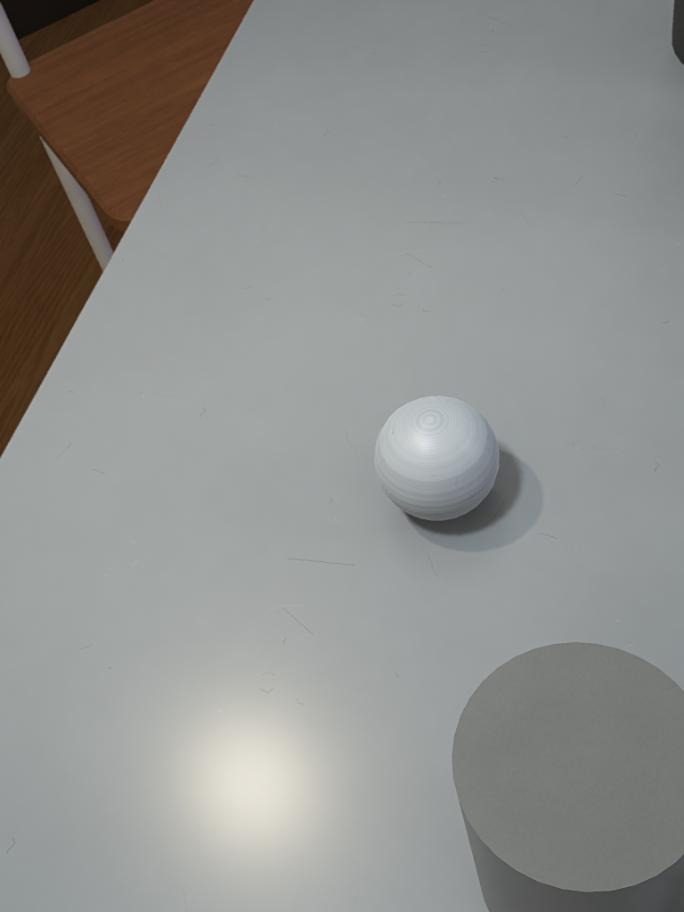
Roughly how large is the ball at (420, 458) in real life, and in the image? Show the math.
True span ≈ 4.2 cm
Endpoints: (374, 458), (499, 458)
Span in the image = 499 - 374 = 125 px
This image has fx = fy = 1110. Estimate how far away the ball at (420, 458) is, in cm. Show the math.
Depth = focal length × true span / span in the image = 1110 × 4.2 / 125 = 37.3 cm
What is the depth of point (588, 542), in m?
0.376
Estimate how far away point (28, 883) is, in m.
0.338
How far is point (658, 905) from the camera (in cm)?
25.4
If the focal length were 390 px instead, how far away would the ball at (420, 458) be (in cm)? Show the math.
Depth = focal length × true span / span in the image = 390 × 4.2 / 125 = 13.1 cm
